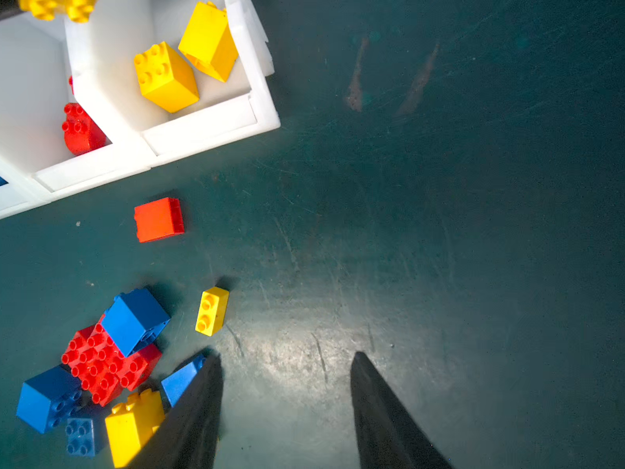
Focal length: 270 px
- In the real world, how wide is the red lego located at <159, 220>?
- Best guess: 4.2 cm.
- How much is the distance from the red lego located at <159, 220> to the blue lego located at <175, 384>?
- They're about 13.5 cm apart.
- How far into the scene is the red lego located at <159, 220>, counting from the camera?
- Looks like 24.0 cm.
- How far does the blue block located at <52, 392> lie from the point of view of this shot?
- The blue block located at <52, 392> sits about 25.5 cm away.
